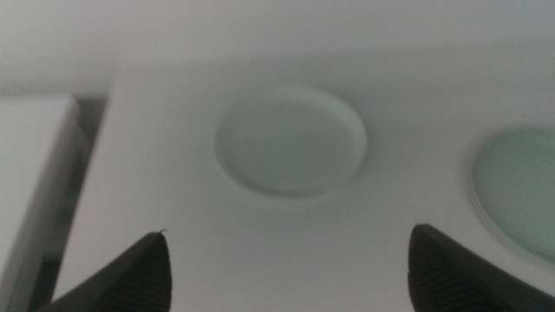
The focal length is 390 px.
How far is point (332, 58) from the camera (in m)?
0.587
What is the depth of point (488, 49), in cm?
58.0
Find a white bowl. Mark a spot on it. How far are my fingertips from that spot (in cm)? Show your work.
Where the fingertips would meet: at (294, 252), depth ≈ 11.9 cm
White bowl: at (291, 139), depth ≈ 48.8 cm
Forward = object depth − fingertip depth = 48.8 − 11.9 = 36.9 cm
Right of the fingertips ≈ 0.9 cm
Down from the fingertips ≈ -5.2 cm
Distance = √(forward² + right² + down²) = √(36.9² + 0.9² + (-5.2)²) = 37.3 cm
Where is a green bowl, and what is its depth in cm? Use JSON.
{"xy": [519, 195], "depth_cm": 42.4}
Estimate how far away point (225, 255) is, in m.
0.402
